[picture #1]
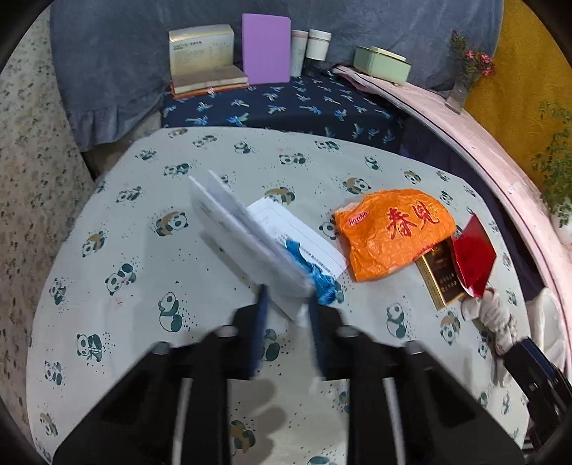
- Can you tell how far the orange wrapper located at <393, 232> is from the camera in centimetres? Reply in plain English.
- Measured from the camera, the orange wrapper located at <393, 232> is 18.4 centimetres away.
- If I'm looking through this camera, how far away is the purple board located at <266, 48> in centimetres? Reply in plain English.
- The purple board located at <266, 48> appears at a camera distance of 48.0 centimetres.
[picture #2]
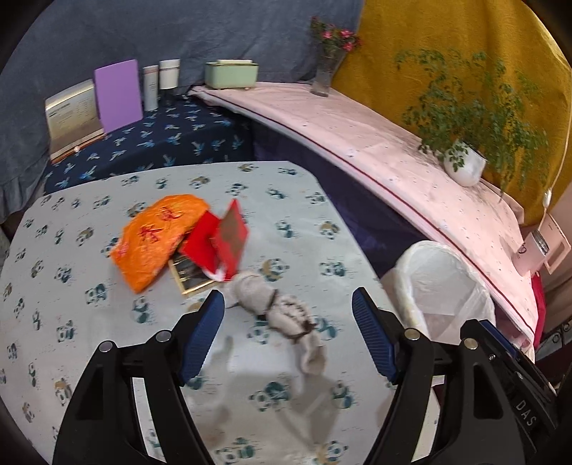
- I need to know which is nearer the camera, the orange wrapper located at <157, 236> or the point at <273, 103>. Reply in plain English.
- Out of the orange wrapper located at <157, 236> and the point at <273, 103>, closest to the camera is the orange wrapper located at <157, 236>.
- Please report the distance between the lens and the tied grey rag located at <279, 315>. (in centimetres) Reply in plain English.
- The tied grey rag located at <279, 315> has a depth from the camera of 19.2 centimetres.
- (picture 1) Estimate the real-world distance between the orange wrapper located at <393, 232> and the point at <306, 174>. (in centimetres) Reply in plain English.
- Taking depth into account, the orange wrapper located at <393, 232> and the point at <306, 174> are 12.8 centimetres apart.
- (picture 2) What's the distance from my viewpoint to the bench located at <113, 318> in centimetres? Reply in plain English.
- The distance between the camera and the bench located at <113, 318> comes out to 17.2 centimetres.
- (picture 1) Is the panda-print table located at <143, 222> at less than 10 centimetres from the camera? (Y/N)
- N
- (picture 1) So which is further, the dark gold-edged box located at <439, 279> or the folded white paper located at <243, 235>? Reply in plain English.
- Given the dark gold-edged box located at <439, 279> and the folded white paper located at <243, 235>, the farther one from the lens is the dark gold-edged box.
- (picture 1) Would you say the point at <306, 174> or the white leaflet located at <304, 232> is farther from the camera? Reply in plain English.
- Measured from the camera, the farther of the point at <306, 174> and the white leaflet located at <304, 232> is the point at <306, 174>.
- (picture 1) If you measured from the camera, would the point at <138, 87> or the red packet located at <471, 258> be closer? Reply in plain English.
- The nearer to the camera, of the point at <138, 87> and the red packet located at <471, 258>, is the red packet located at <471, 258>.
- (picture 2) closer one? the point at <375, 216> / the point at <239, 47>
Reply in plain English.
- In the depth comparison of the point at <375, 216> and the point at <239, 47>, the closer one is the point at <375, 216>.
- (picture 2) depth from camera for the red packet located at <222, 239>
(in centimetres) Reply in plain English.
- The red packet located at <222, 239> sits 21.9 centimetres from the camera.
